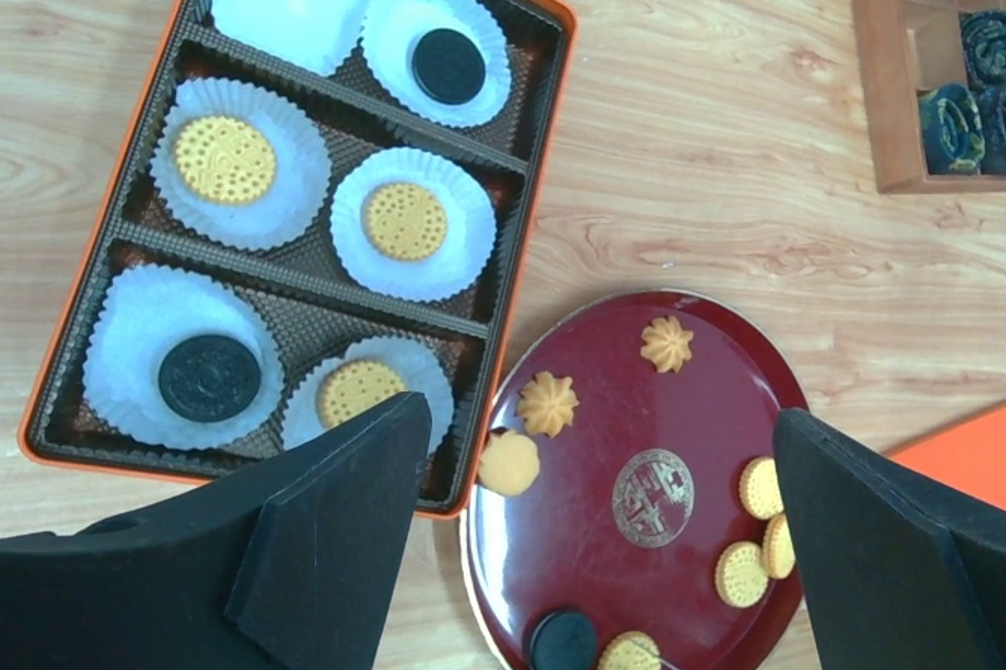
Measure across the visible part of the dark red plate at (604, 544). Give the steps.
Actual span ≈ 23.7 cm
Opposite edges: (631, 628), (636, 294)
Apparent span = √((636 − 631)² + (628 − 294)²) = 334 px
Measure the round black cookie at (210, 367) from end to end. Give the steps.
Actual span ≈ 4.5 cm
Opposite edges: (210, 335), (210, 422)
Apparent span = 422 − 335 = 87 px
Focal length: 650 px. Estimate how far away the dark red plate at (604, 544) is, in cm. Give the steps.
Distance from the camera = focal length × actual span ÷ apparent span = 650 × 23.7 ÷ 334 = 46.1 cm
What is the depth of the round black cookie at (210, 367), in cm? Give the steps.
Distance from the camera = focal length × actual span ÷ apparent span = 650 × 4.5 ÷ 87 = 33.6 cm
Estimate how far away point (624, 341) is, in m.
0.470
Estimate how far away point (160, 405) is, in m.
0.322
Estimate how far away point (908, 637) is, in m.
0.083
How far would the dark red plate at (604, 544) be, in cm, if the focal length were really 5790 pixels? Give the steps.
Distance from the camera = focal length × actual span ÷ apparent span = 5790 × 23.7 ÷ 334 = 410.8 cm
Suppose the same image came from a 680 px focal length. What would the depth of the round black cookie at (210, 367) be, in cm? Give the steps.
Distance from the camera = focal length × actual span ÷ apparent span = 680 × 4.5 ÷ 87 = 35.2 cm
